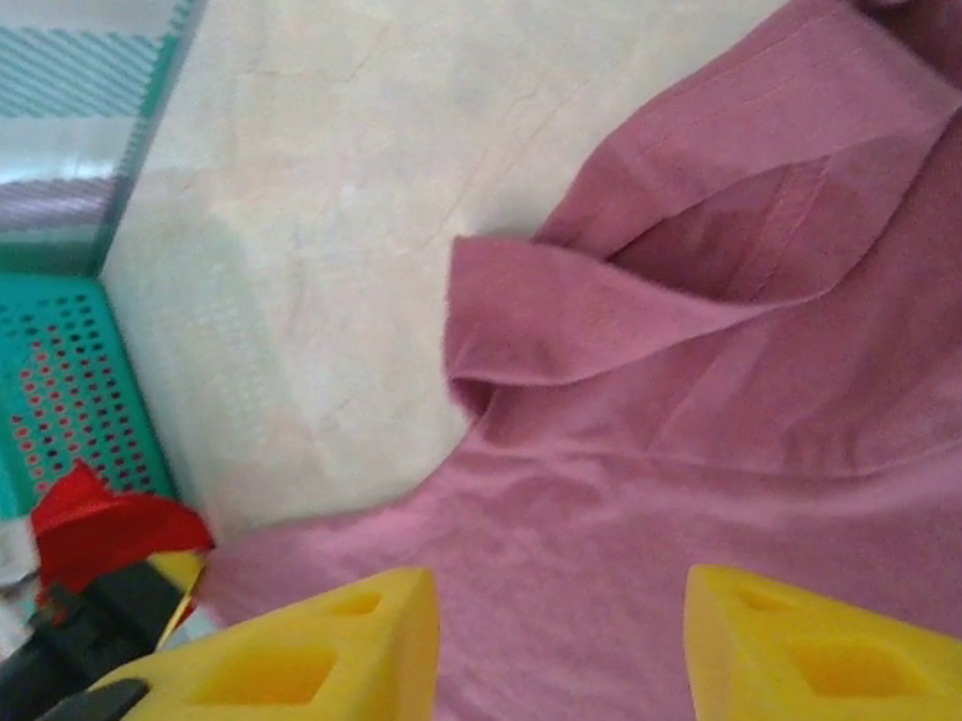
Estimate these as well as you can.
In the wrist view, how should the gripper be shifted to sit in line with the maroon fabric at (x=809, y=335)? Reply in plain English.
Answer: 5.5 cm to the right and 0.5 cm up in the end effector's frame.
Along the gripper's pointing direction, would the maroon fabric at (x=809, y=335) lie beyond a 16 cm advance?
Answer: no
